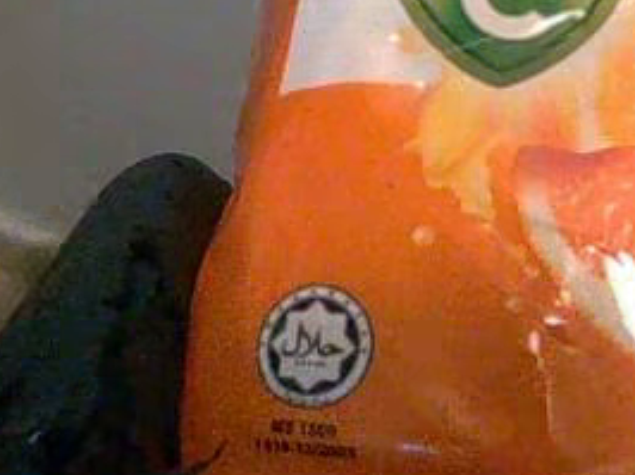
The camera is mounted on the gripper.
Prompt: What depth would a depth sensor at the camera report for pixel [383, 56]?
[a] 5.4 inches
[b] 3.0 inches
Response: b

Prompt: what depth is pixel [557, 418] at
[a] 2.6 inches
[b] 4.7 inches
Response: a

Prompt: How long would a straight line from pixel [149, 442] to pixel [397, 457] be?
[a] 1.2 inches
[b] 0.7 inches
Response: b

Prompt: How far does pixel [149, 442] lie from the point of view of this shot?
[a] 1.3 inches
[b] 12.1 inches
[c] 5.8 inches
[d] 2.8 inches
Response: d

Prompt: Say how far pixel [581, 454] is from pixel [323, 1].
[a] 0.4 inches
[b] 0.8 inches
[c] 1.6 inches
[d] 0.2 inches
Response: c

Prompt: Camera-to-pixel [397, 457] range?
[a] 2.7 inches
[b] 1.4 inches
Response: a

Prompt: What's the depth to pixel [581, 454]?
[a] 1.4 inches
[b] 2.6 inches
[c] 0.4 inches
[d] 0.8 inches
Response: b

